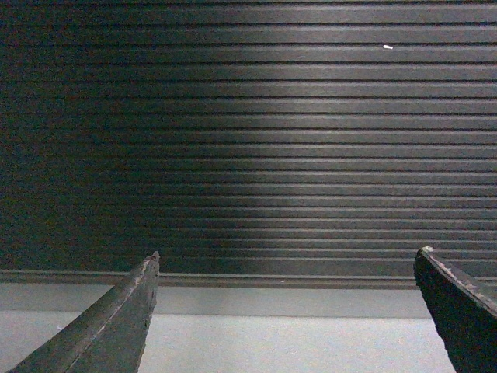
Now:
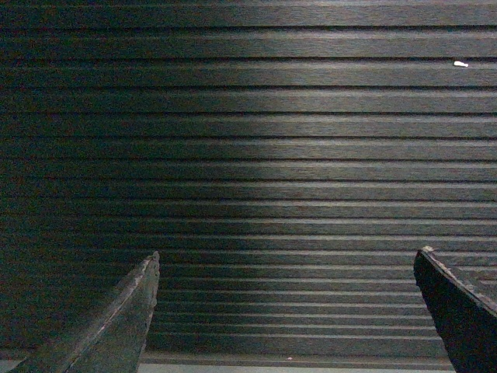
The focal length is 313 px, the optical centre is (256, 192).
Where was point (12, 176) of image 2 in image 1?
[81, 139]
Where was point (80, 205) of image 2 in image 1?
[126, 160]
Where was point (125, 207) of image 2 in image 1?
[157, 160]
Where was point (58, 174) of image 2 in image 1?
[112, 137]
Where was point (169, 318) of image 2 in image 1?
[185, 249]
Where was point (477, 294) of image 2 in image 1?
on the gripper
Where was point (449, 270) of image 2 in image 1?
on the gripper
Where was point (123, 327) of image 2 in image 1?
on the gripper
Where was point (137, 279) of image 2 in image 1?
on the gripper
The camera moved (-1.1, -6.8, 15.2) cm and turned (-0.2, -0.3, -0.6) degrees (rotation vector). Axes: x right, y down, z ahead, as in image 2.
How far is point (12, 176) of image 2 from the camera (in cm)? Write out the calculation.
Same point in image 1: (81, 139)
Lens distortion: small
Without the rotation = (81, 139) rotated by (0.2, 0.3, 0.6) degrees = (84, 136)
Shift in x = 84 − 12 = 72 px
Pixels from centre = 84 − 256 = -172 px
Depth = (focal length × move right − pixels from centre × move ahead) / shift = (313 × (-1.1) − (-172) × 15.2) / 72 = (-344.3 − (-2614.4)) / 72 = 2270.1 / 72 = 31.5 cm
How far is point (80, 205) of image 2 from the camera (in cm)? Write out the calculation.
Same point in image 1: (126, 160)
Lens distortion: small
Without the rotation = (126, 160) rotated by (0.2, 0.3, 0.6) degrees = (128, 158)
Shift in x = 128 − 80 = 48 px
Pixels from centre = 128 − 256 = -128 px
Depth = (focal length × move right − pixels from centre × move ahead) / shift = (313 × (-1.1) − (-128) × 15.2) / 48 = (-344.3 − (-1945.6)) / 48 = 1601.3 / 48 = 33.4 cm
